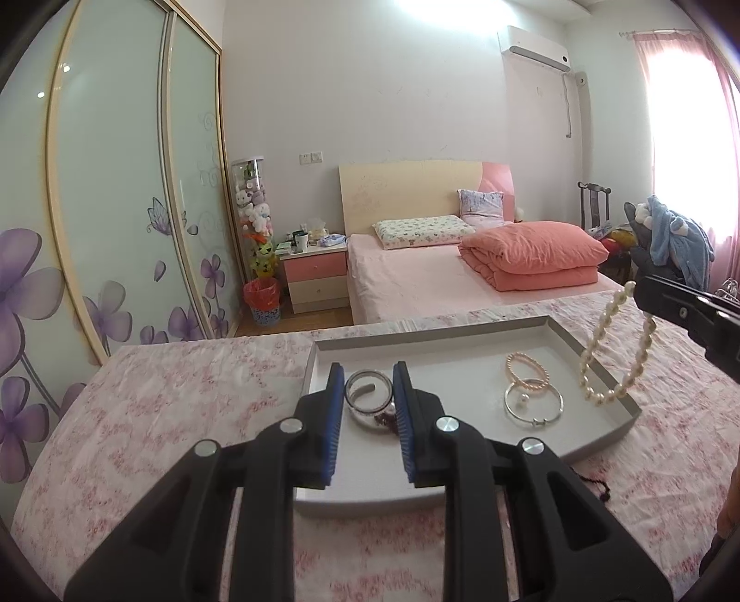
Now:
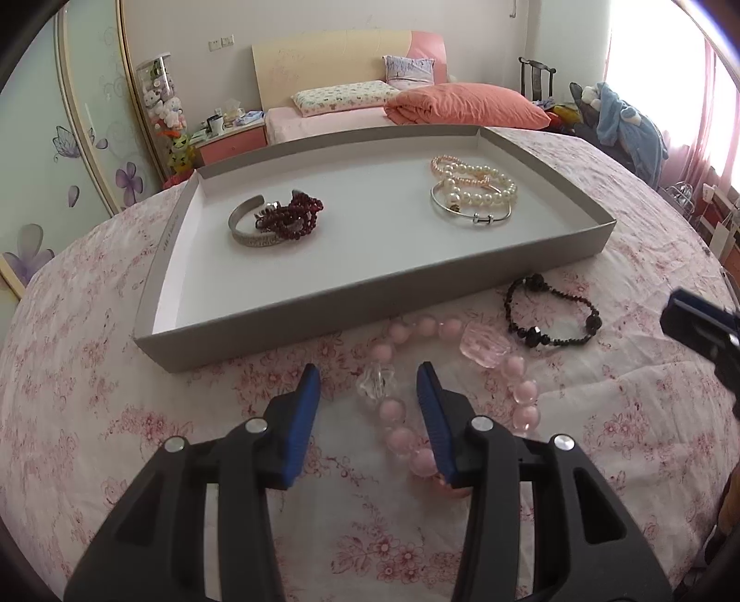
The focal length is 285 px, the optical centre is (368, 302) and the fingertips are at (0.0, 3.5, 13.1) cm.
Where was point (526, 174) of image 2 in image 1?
[579, 366]
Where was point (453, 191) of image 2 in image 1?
[520, 394]
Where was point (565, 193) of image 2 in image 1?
[608, 386]
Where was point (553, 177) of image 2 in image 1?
[601, 372]
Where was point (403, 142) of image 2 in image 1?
[484, 337]
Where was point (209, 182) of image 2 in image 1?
[323, 354]
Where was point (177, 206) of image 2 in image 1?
[305, 380]
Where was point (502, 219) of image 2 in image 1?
[555, 419]
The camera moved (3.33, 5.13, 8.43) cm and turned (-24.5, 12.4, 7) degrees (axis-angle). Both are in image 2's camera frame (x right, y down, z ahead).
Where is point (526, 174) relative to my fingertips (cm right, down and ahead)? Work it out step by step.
Match in image 1: (579, 366)
Lens distortion: too large to triangulate
Depth by eye ≈ 23.7 cm
Right of the camera ≈ 16.1 cm
Down from the camera ≈ -13.0 cm
Offset = (right, down, depth) - fingertips = (16.1, -13.0, 23.7) - (0.0, 3.5, 13.1) = (16.1, -16.5, 10.6) cm
If I closed now, would that point be between the fingertips? no
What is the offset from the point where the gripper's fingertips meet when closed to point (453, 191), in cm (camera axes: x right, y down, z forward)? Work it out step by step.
Match in image 1: (520, 394)
Lens distortion: too large to triangulate
Depth by eye ≈ 21.6 cm
Right of the camera ≈ 7.0 cm
Down from the camera ≈ -9.2 cm
Offset = (right, down, depth) - fingertips = (7.0, -9.2, 21.6) - (0.0, 3.5, 13.1) = (7.0, -12.7, 8.5) cm
If I closed now, would that point be between the fingertips? no
